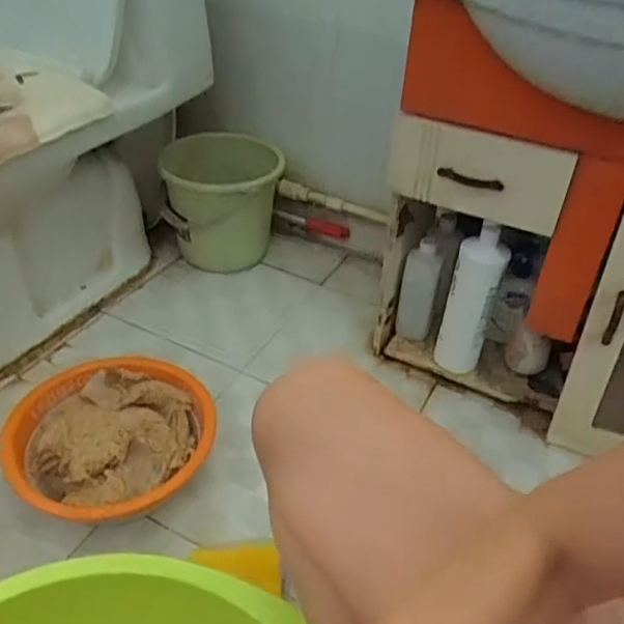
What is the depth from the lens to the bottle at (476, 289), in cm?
99.1
